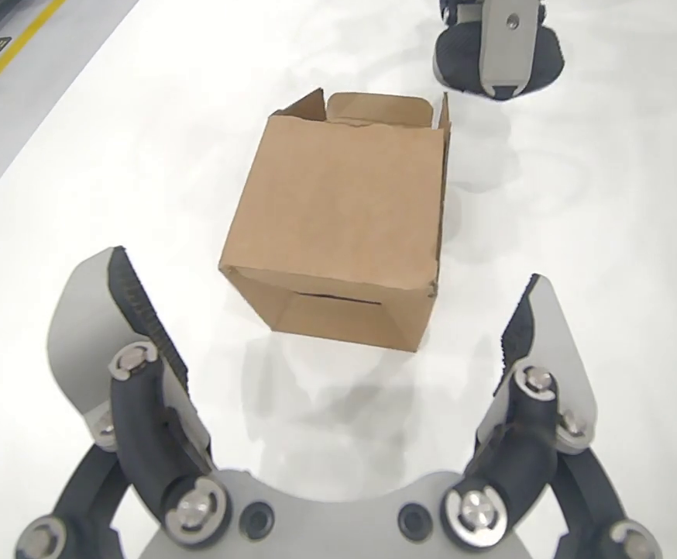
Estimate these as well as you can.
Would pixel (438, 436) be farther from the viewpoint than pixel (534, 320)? Yes.
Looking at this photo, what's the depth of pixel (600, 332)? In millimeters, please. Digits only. 194
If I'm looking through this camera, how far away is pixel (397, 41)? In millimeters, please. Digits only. 306
